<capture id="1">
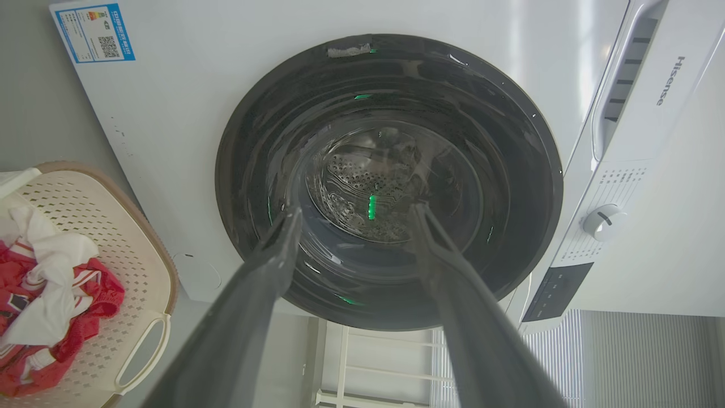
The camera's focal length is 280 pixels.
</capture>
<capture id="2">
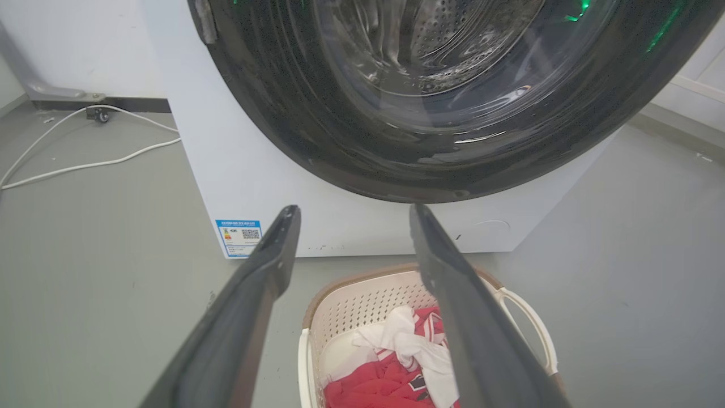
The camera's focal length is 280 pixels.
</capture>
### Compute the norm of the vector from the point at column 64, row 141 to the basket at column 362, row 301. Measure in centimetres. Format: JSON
{"answer_cm": 103.5}

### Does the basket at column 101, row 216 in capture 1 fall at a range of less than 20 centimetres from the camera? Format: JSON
{"answer": false}

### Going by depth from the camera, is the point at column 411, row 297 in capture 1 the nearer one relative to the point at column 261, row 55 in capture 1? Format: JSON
{"answer": false}

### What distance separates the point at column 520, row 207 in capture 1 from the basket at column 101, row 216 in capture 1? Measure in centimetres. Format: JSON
{"answer_cm": 59.9}

